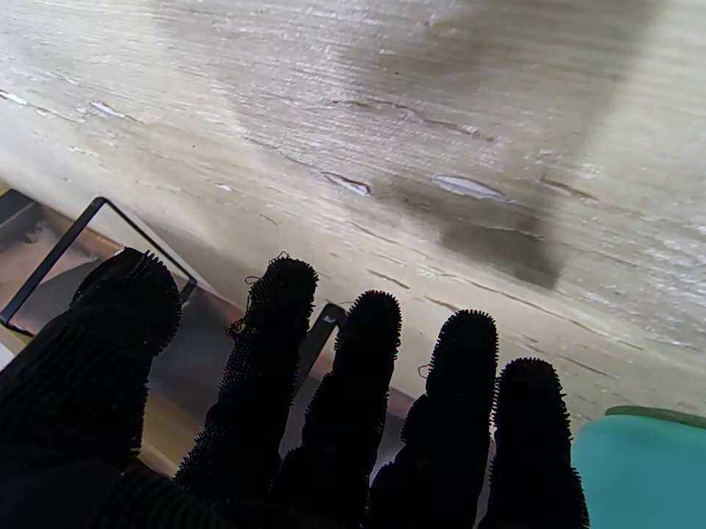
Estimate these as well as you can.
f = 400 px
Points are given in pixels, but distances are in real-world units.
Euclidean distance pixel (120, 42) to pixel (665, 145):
162 mm.
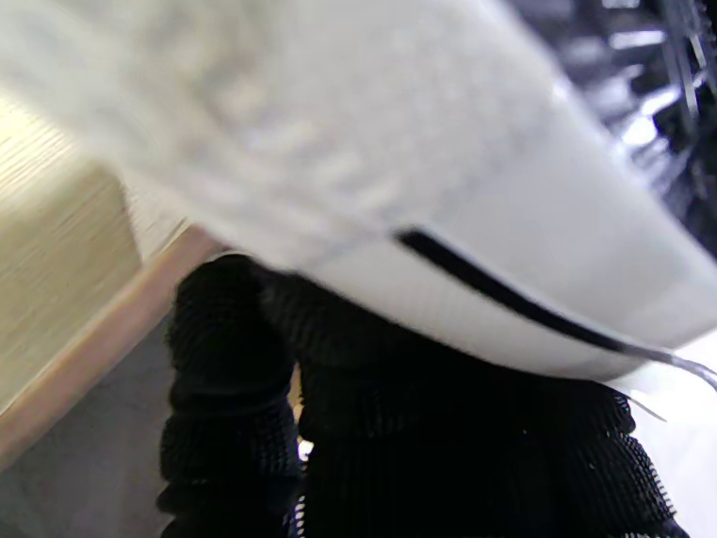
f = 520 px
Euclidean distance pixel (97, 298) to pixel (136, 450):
131 mm.
